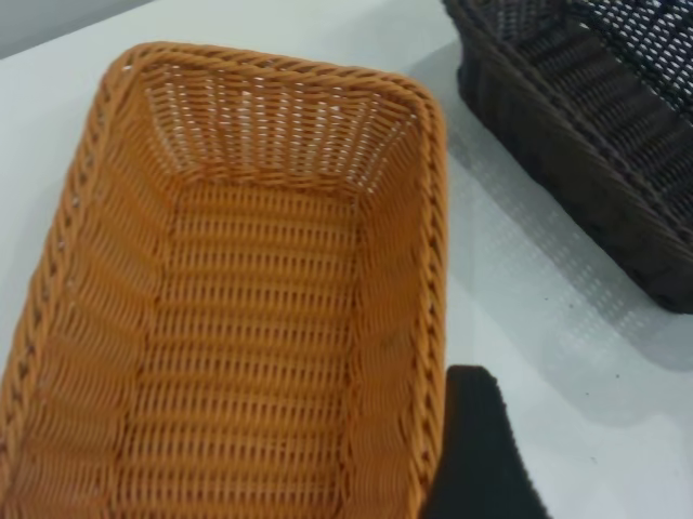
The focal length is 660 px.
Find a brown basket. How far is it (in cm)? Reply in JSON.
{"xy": [227, 348], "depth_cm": 40.0}
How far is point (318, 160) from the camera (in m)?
0.448
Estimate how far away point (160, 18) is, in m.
0.535
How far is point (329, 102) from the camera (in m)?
0.413
